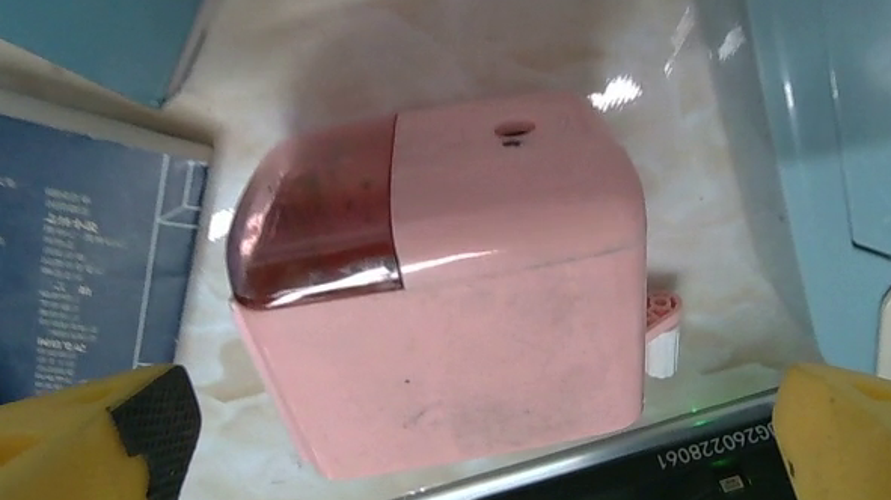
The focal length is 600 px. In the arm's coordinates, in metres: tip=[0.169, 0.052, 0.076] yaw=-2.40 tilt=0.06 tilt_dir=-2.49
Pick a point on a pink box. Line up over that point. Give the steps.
Pink box: at (453, 268)
Spot straight below the gripper: (481, 328)
Error right in the image ≈ -0.005 m
Error up in the image ≈ 0.013 m
Image right, in the arm's axes = (cos(yaw), sin(yaw)) = (cos(-2.40), sin(-2.40)) = (-0.737, -0.675)
Image up, in the arm's axes = (-sin(yaw), cos(yaw)) = (0.675, -0.737)
Move = error right × image right + error up × image up = -0.005 × (-0.737, -0.675) + 0.013 × (0.675, -0.737) = (0.012, -0.006) m
New position = tip + move = (0.169, 0.052) + (0.012, -0.006) = (0.181, 0.046) m
Length of the move = √(0.012² + (-0.006)²) = 0.013 m
Lined up before the move (within 0.02 m)? 0.013 < 0.02, so yes
